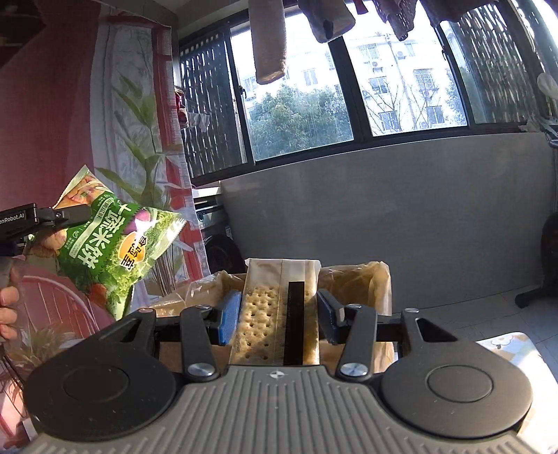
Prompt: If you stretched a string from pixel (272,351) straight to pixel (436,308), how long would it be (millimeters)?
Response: Close to 1633 mm.

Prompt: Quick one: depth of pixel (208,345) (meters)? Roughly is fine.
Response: Looks like 0.07 m.

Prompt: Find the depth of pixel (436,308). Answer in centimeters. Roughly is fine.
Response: Around 134 cm.

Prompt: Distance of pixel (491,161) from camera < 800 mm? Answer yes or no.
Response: No.

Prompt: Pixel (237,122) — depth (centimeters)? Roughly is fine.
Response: I'd estimate 166 cm.

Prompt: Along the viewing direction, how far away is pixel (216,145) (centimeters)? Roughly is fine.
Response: Looks like 177 cm.

